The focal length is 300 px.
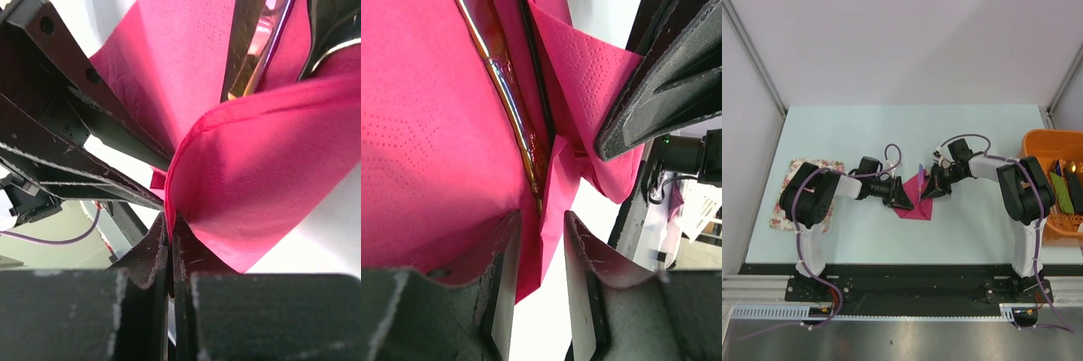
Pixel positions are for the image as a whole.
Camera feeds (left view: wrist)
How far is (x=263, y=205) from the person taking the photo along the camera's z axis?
0.393 ft

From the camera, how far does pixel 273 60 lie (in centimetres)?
9.8

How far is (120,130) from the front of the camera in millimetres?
182

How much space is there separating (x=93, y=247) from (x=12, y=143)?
5.955 feet

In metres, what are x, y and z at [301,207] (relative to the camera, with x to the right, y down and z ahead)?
(0.045, 0.010, 0.111)

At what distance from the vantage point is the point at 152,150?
187 mm

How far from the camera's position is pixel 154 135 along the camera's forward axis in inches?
7.90

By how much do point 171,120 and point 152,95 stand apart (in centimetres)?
2.0

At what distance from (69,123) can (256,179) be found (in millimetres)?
137

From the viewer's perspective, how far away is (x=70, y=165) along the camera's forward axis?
0.519ft

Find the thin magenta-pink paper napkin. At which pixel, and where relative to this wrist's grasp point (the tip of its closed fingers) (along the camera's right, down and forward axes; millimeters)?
(268, 173), offset (37, -20, -41)

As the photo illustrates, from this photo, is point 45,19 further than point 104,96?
No

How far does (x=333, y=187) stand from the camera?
0.100 meters

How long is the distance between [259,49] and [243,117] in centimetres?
2.4

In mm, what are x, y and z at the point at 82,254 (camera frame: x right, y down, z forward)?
(-610, 460, 1808)

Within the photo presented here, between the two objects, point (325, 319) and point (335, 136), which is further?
point (335, 136)

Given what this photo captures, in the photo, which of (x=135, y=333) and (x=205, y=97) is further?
(x=205, y=97)

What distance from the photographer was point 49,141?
15.2 cm
